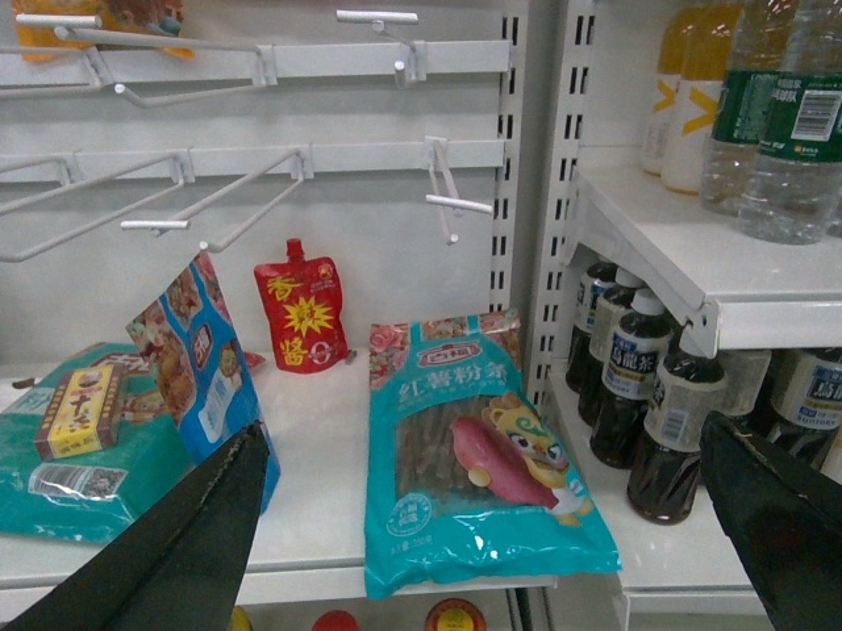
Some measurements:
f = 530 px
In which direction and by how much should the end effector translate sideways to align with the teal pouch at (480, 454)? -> 3.8 cm right.
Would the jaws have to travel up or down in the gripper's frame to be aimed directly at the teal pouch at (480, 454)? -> Down.
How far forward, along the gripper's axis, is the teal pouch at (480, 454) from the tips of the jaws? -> About 28.0 cm.
